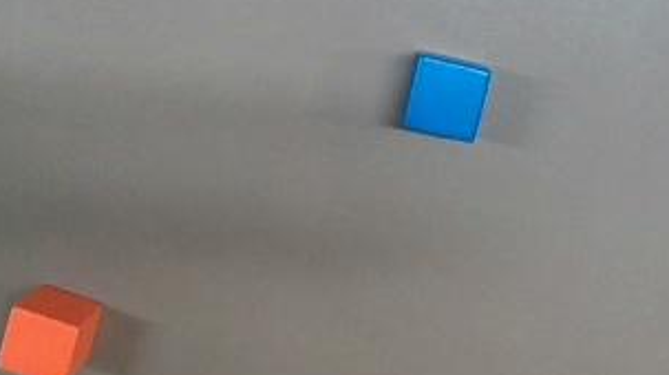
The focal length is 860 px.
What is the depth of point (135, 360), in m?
0.659
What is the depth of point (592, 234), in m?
0.630
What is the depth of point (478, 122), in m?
0.572
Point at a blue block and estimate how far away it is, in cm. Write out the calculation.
Position in the image: (447, 84)
Endpoints: (439, 134), (455, 61)
Apparent size = √((455 − 439)² + (134 − 61)²) = 75 px
Actual size ≈ 5.0 cm
Distance from the camera = focal length × actual size / apparent size = 860 × 5.0 / 75 = 57.3 cm
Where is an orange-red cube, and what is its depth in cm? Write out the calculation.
Position in the image: (49, 331)
Endpoints: (9, 322), (89, 348)
Apparent size = √((89 − 9)² + (348 − 322)²) = 84 px
Actual size ≈ 5.8 cm
Distance from the camera = focal length × actual size / apparent size = 860 × 5.8 / 84 = 59.4 cm
